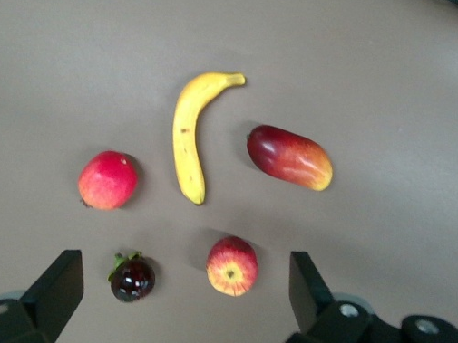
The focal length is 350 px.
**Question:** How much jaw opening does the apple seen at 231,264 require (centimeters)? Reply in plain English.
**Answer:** A grasp on the apple seen at 231,264 requires a jaw opening of about 6.8 centimetres.

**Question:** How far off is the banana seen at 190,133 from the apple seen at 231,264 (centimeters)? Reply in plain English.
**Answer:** The segment joining the apple seen at 231,264 and the banana seen at 190,133 has a length of 17.9 centimetres.

